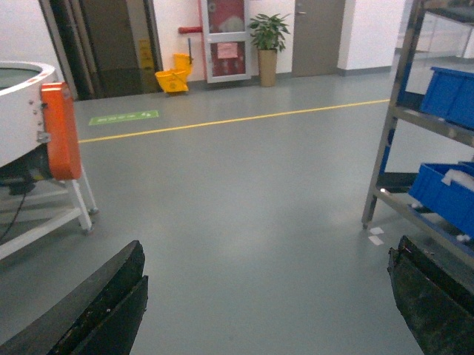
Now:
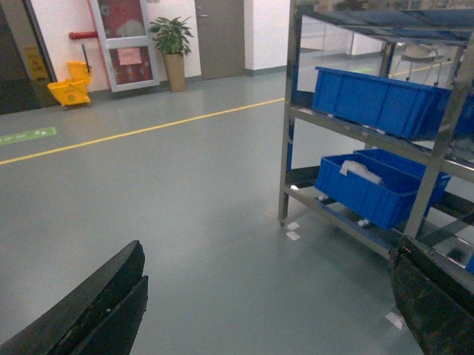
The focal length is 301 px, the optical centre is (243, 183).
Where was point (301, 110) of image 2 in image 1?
[407, 112]
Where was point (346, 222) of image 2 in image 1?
[443, 235]
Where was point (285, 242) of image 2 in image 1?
[366, 246]
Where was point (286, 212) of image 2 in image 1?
[371, 216]
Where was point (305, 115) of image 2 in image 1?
[411, 117]
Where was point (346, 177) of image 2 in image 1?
[448, 187]
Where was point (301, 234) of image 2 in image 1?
[385, 240]
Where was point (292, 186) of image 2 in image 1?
[382, 190]
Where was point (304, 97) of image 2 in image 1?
[412, 99]
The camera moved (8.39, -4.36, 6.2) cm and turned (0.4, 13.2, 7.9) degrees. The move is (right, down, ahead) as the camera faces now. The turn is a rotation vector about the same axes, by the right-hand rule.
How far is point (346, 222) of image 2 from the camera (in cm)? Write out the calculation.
In image 1: (443, 235)
Lens distortion: small
Without the rotation = (443, 235) rotated by (-0.4, -13.2, -7.9) degrees = (360, 211)
Parallax in x = 360 − 346 = 14 px
Pixels from centre = 360 − 243 = 117 px
Depth = (focal length × move right − pixels from centre × move ahead) ÷ parallax = (301 × 8.39 − 117 × 6.2) ÷ 14 = (2525.39 − 725.4) ÷ 14 = 1799.99 ÷ 14 = 128.6 cm
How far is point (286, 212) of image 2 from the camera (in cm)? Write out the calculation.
In image 1: (371, 216)
Lens distortion: small
Without the rotation = (371, 216) rotated by (-0.4, -13.2, -7.9) degrees = (299, 204)
Parallax in x = 299 − 286 = 13 px
Pixels from centre = 299 − 243 = 56 px
Depth = (focal length × move right − pixels from centre × move ahead) ÷ parallax = (301 × 8.39 − 56 × 6.2) ÷ 13 = (2525.39 − 347.2) ÷ 13 = 2178.19 ÷ 13 = 167.6 cm
